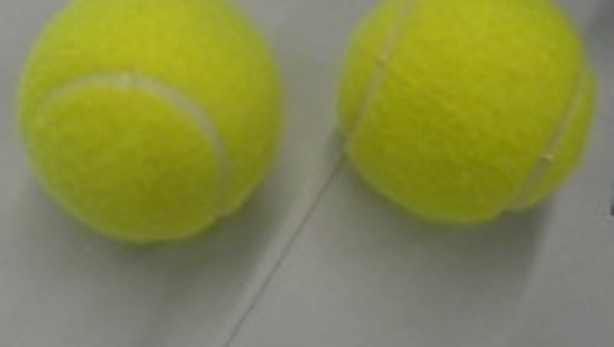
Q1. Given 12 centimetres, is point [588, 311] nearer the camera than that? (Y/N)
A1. N.

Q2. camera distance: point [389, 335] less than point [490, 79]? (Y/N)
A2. N.

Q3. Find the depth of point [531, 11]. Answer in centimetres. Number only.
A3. 18.2

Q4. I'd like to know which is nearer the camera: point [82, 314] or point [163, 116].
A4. point [163, 116]

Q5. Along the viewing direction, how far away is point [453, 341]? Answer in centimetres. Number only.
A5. 20.9

